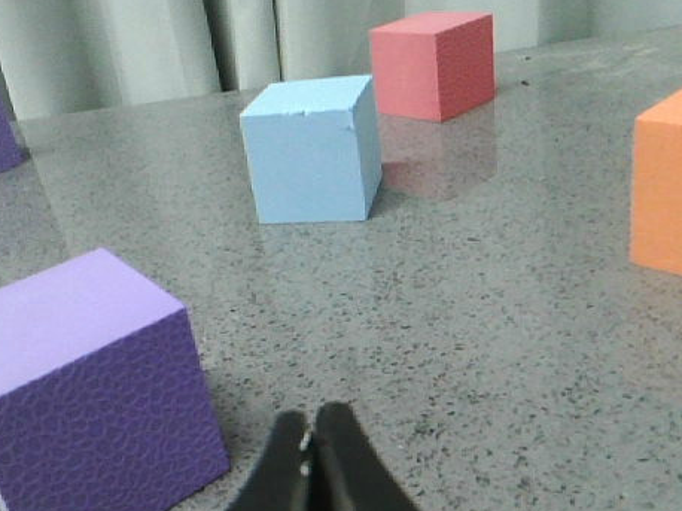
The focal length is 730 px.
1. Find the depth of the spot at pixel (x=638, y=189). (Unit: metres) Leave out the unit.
0.295
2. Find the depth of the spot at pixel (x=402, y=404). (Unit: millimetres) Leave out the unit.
247
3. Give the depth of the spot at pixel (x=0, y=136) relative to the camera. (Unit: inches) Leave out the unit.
21.1
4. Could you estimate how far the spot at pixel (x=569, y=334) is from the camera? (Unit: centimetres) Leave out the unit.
27.2
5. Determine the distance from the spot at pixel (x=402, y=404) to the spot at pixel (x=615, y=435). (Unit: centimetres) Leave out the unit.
6.6
